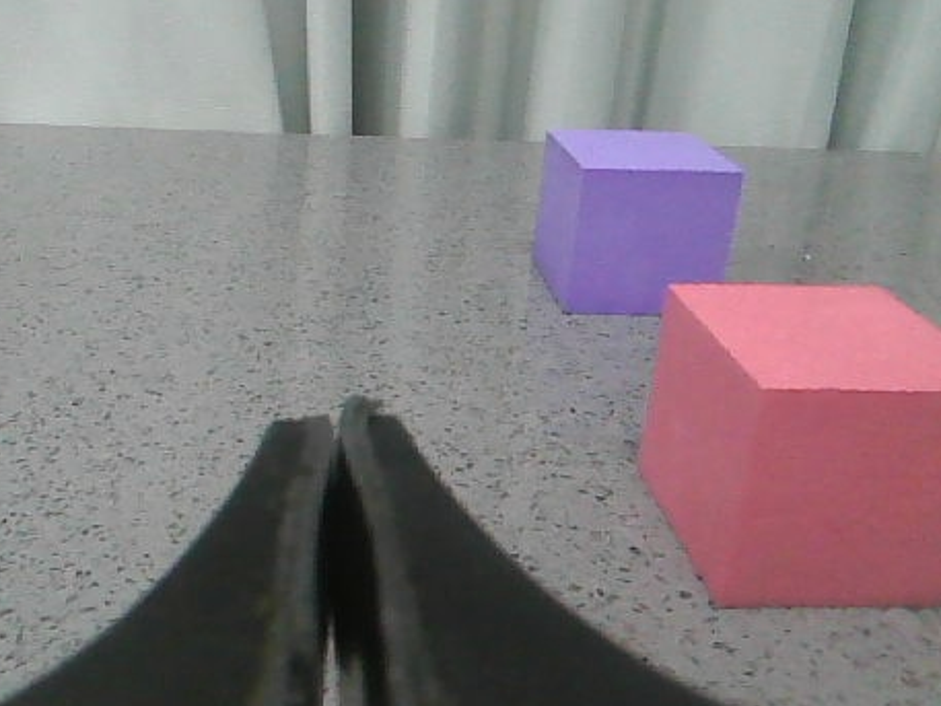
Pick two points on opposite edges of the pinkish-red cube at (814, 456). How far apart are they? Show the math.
Actual size ≈ 8.1 cm
Edge pixels: (814, 287), (814, 604)
Size in pixels = 604 - 287 = 317 px
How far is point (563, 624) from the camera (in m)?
0.070
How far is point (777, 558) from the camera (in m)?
0.239
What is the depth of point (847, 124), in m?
0.659
